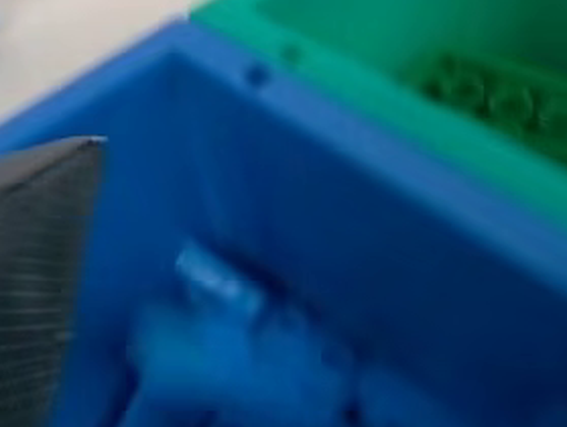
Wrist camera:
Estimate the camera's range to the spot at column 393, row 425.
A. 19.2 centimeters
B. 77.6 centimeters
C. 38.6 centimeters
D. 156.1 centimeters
A
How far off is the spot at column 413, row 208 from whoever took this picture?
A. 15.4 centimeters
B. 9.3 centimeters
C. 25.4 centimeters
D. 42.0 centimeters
A
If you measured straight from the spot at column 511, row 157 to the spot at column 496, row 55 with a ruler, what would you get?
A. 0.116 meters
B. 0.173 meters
A
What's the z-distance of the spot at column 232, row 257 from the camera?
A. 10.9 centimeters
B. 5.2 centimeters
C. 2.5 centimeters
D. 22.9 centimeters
D
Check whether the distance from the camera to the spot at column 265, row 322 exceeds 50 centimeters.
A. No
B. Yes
A
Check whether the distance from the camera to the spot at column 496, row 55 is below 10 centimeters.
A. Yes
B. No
B
